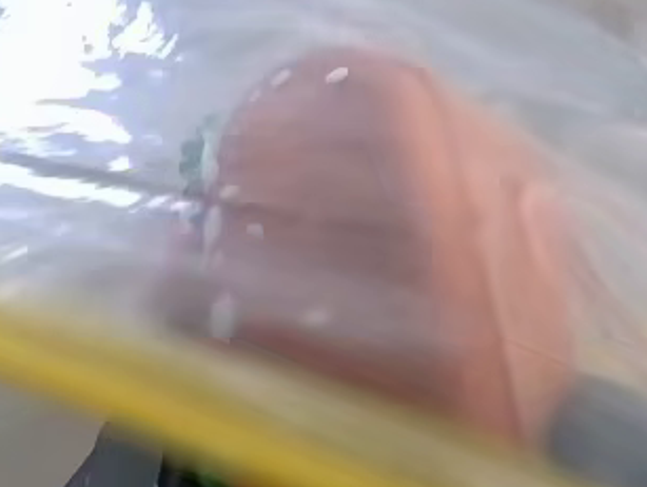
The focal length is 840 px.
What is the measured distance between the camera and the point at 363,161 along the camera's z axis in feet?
0.238

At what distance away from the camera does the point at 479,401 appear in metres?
0.067

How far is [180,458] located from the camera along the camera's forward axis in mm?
68

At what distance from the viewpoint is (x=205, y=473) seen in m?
0.067
